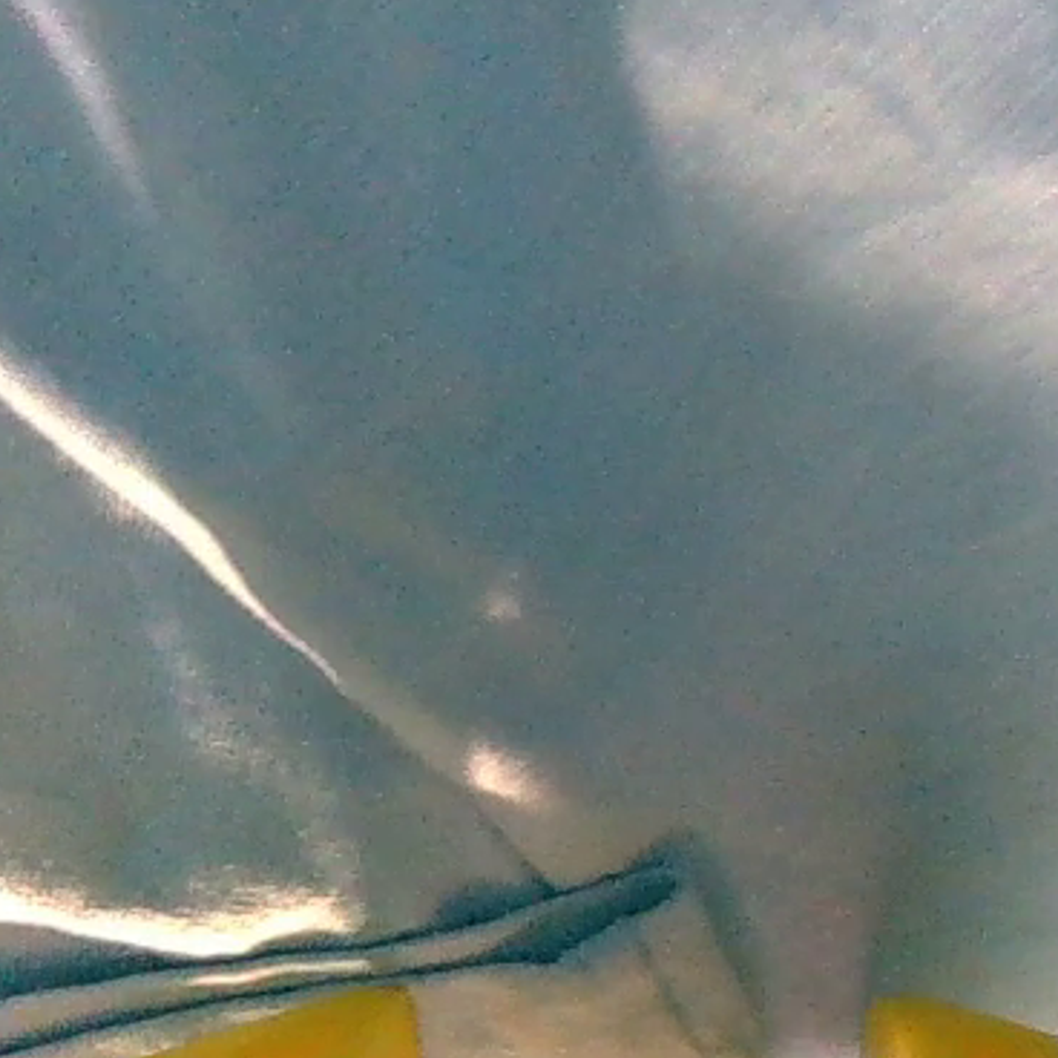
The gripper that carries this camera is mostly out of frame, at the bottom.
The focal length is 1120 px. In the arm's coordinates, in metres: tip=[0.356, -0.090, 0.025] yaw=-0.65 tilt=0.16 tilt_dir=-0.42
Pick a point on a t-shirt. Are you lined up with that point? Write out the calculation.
T-shirt: at (912, 383)
Spot straight below the gripper: (636, 1038)
Gap right in the image ≈ 0.017 m
Gap up in the image ≈ 0.055 m
Image right, in the arm's axes = (cos(yaw), sin(yaw)) = (cos(-0.65), sin(-0.65)) = (0.796, -0.605)
Image up, in the arm's axes = (-sin(yaw), cos(yaw)) = (0.605, 0.796)
Move = gap right · image right + gap up · image up = 0.017 · (0.796, -0.605) + 0.055 · (0.605, 0.796) = (0.047, 0.033) m
New position = tip + move = (0.356, -0.090) + (0.047, 0.033) = (0.403, -0.057) m
Length of the move = √(0.047² + 0.033²) = 0.057 m
Lined up (within 0.02 m)? 0.057 ≥ 0.02, so no
